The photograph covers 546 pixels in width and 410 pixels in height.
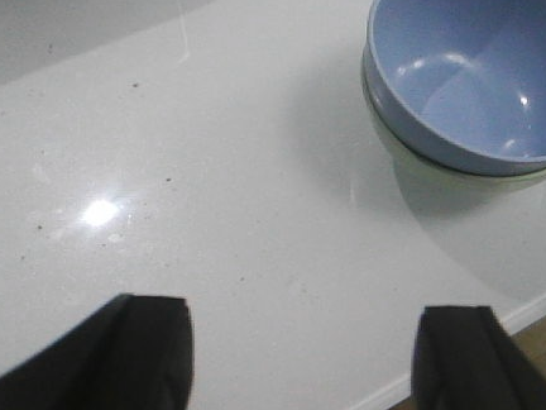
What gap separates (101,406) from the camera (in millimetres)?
89

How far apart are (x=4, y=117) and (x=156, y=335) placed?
1.146 feet

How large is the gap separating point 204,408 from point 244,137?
0.537ft

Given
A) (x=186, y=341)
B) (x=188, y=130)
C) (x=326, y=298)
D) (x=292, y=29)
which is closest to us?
(x=186, y=341)

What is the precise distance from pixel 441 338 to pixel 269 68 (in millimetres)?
335

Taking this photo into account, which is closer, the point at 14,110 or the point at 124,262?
the point at 124,262

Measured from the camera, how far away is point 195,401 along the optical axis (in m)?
0.323

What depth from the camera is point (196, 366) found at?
0.330 metres

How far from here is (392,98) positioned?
0.297 meters

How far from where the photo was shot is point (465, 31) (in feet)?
1.232

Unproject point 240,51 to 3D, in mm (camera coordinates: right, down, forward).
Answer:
(-22, -105, 424)

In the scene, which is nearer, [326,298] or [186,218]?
[326,298]

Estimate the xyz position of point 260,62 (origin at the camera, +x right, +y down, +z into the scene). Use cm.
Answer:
(-0.8, -9.6, 41.8)

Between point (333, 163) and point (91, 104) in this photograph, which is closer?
point (333, 163)

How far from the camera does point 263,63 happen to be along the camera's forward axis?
418 millimetres

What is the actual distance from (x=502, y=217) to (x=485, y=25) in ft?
0.384

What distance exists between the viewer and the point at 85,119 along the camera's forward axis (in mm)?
405

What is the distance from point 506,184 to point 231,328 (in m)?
0.162

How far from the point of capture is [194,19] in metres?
0.438

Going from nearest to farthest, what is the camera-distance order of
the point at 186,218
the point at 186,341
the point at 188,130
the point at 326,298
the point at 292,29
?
1. the point at 186,341
2. the point at 326,298
3. the point at 186,218
4. the point at 188,130
5. the point at 292,29

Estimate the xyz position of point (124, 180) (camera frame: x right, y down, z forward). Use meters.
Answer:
(-0.090, -0.015, 0.383)

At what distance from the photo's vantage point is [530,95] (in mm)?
365

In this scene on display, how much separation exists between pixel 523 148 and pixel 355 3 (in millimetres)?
164
